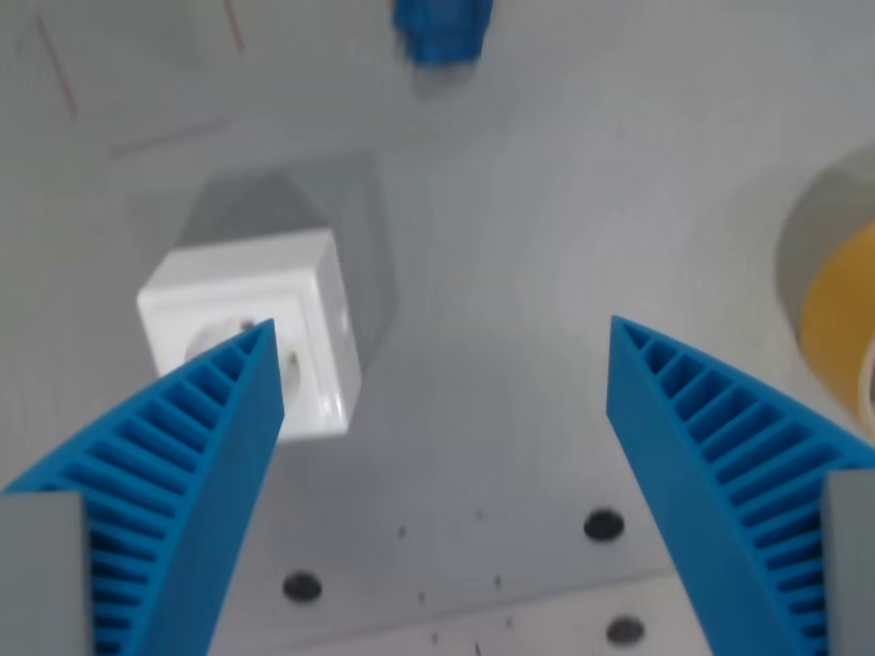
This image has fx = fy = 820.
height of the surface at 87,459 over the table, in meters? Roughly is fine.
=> Roughly 0.22 metres.
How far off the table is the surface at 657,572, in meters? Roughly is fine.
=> Roughly 0.00 metres.
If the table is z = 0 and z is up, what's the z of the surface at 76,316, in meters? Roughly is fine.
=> Roughly 0.00 metres.
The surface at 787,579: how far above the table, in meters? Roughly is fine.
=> Roughly 0.23 metres.
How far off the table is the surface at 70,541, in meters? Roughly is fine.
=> Roughly 0.23 metres.
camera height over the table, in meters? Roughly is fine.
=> Roughly 0.31 metres.
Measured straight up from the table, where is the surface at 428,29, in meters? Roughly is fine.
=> Roughly 0.03 metres.
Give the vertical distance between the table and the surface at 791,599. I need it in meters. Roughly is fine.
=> Roughly 0.23 metres.
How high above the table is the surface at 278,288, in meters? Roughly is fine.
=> Roughly 0.05 metres.
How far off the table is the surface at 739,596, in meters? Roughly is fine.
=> Roughly 0.23 metres.
